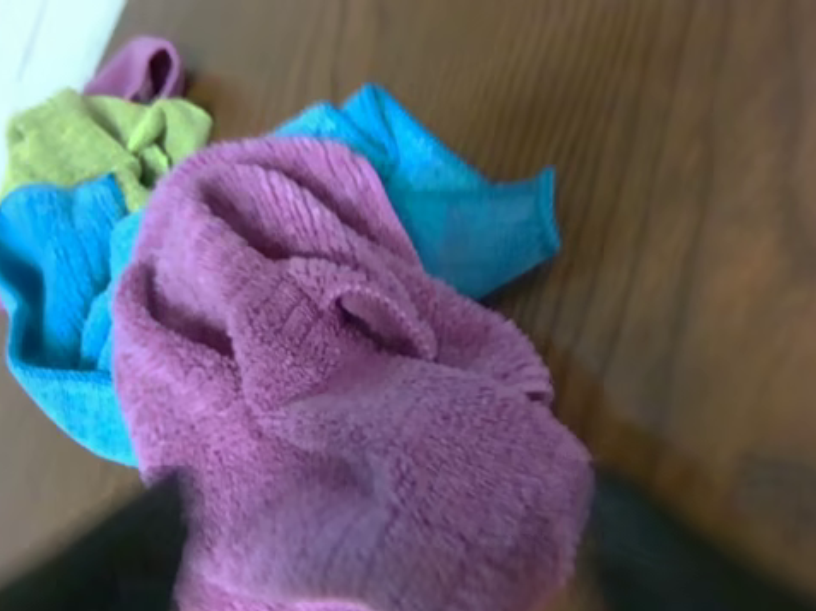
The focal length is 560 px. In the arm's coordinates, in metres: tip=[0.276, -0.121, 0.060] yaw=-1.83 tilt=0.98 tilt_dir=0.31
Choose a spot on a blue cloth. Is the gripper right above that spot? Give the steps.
Blue cloth: at (60, 231)
Going straight down, the gripper lands at: (421, 509)
Offset right in the image ≈ -0.202 m
Offset up in the image ≈ 0.120 m
Image right, in the arm's axes = (cos(yaw), sin(yaw)) = (cos(-1.83), sin(-1.83)) = (-0.256, -0.967)
Image up, in the arm's axes = (-sin(yaw), cos(yaw)) = (0.967, -0.256)
Move = offset right × image right + offset up × image up = -0.202 × (-0.256, -0.967) + 0.120 × (0.967, -0.256) = (0.168, 0.165) m
New position = tip + move = (0.276, -0.121) + (0.168, 0.165) = (0.444, 0.044) m
Distance to move = √(0.168² + 0.165²) = 0.235 m
Lined up (within 0.02 m)? 0.235 ≥ 0.02, so no
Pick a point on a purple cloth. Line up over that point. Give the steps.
Purple cloth: at (139, 77)
Going straight down, the gripper lands at: (421, 509)
Offset right in the image ≈ -0.211 m
Offset up in the image ≈ 0.235 m
Image right, in the arm's axes = (cos(yaw), sin(yaw)) = (cos(-1.83), sin(-1.83)) = (-0.256, -0.967)
Image up, in the arm's axes = (-sin(yaw), cos(yaw)) = (0.967, -0.256)
Move = offset right × image right + offset up × image up = -0.211 × (-0.256, -0.967) + 0.235 × (0.967, -0.256) = (0.281, 0.144) m
New position = tip + move = (0.276, -0.121) + (0.281, 0.144) = (0.557, 0.023) m
Distance to move = √(0.281² + 0.144²) = 0.316 m
Already lined up (within 0.02 m)? 0.316 ≥ 0.02, so no
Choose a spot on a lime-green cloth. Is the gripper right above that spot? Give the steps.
Lime-green cloth: at (82, 137)
Going straight down, the gripper lands at: (421, 509)
Offset right in the image ≈ -0.221 m
Offset up in the image ≈ 0.187 m
Image right, in the arm's axes = (cos(yaw), sin(yaw)) = (cos(-1.83), sin(-1.83)) = (-0.256, -0.967)
Image up, in the arm's axes = (-sin(yaw), cos(yaw)) = (0.967, -0.256)
Move = offset right × image right + offset up × image up = -0.221 × (-0.256, -0.967) + 0.187 × (0.967, -0.256) = (0.237, 0.166) m
New position = tip + move = (0.276, -0.121) + (0.237, 0.166) = (0.513, 0.045) m
Distance to move = √(0.237² + 0.166²) = 0.289 m
Lined up (within 0.02 m)? 0.289 ≥ 0.02, so no
